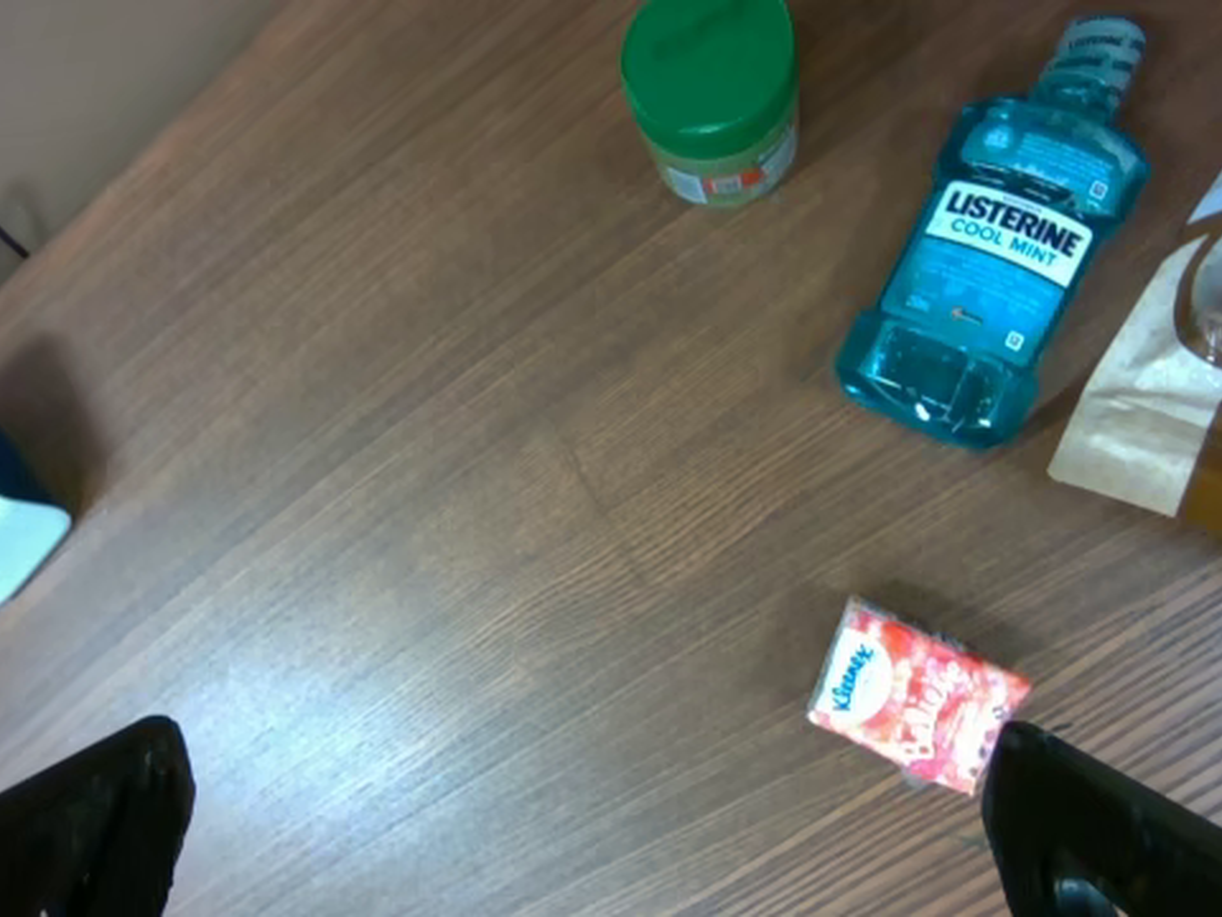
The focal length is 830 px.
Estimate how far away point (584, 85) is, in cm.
41.7
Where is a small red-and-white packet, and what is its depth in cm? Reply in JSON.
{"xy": [915, 699], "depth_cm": 32.3}
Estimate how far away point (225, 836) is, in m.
0.44
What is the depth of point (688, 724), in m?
0.38
